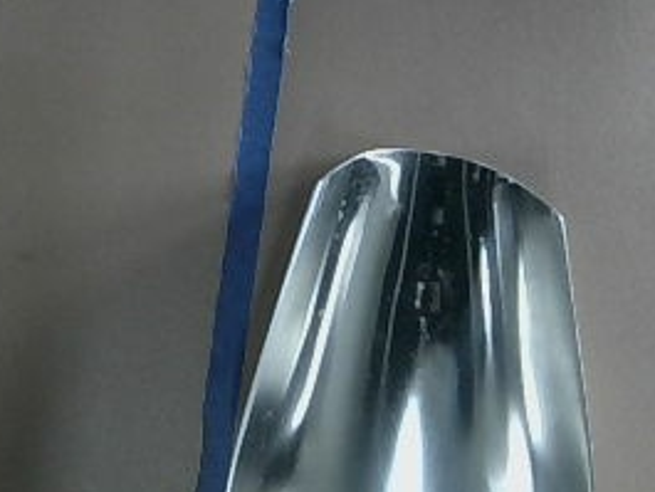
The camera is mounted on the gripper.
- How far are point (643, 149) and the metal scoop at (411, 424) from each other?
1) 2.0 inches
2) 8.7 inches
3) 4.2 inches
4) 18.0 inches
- 3)
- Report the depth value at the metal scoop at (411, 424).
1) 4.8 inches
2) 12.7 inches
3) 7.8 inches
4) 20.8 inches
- 2)
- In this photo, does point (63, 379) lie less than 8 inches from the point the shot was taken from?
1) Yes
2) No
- 2)
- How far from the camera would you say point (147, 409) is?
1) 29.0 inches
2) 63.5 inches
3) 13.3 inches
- 3)
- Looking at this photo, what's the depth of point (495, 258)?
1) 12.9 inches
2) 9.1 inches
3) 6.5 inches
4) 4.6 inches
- 1)
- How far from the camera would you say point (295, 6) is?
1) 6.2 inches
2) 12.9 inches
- 2)
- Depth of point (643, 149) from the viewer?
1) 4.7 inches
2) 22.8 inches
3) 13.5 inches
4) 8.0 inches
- 3)
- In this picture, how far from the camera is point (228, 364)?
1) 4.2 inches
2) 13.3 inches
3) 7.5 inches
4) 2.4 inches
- 2)
